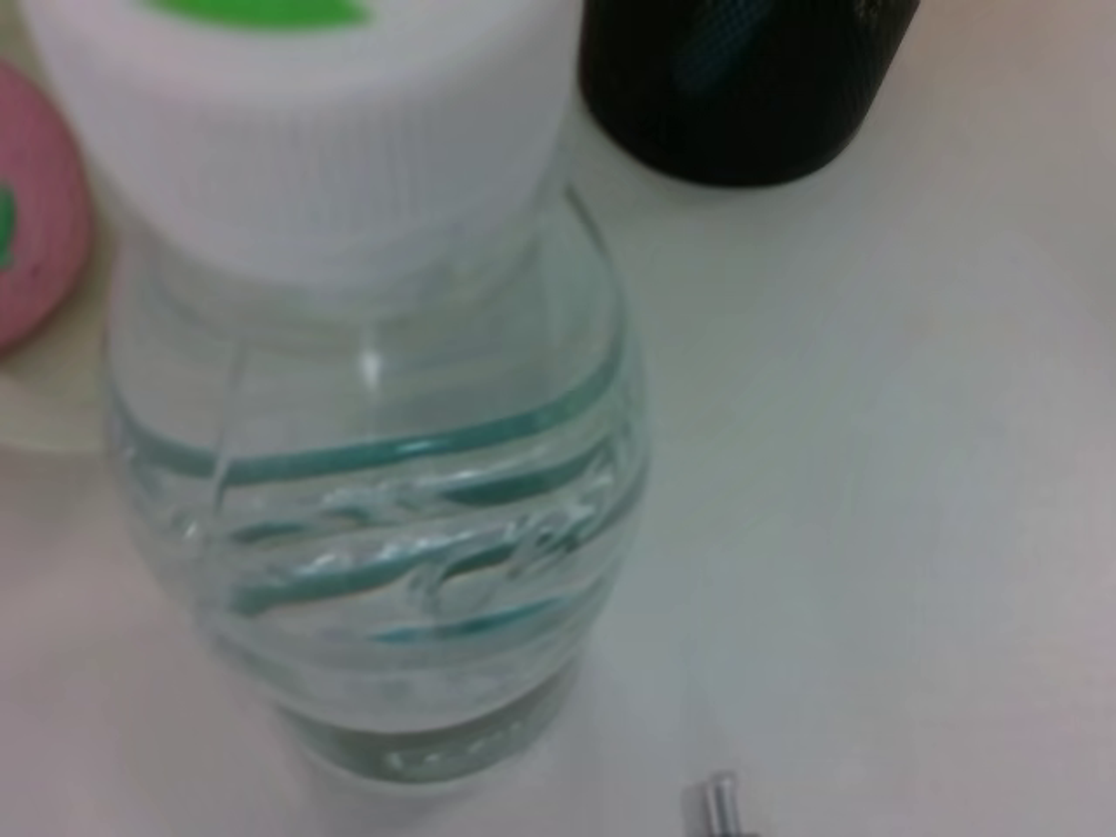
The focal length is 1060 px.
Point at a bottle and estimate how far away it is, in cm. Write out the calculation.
Pixel: (722, 91)
Opposite edges: (585, 93), (876, 93)
Size in the image = 876 - 585 = 291 px
True size ≈ 7.3 cm
Depth = focal length * true size / size in the image = 1060 * 7.3 / 291 = 26.6 cm
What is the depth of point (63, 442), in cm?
23.3
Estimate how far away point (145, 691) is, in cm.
21.2
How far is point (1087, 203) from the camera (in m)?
0.279
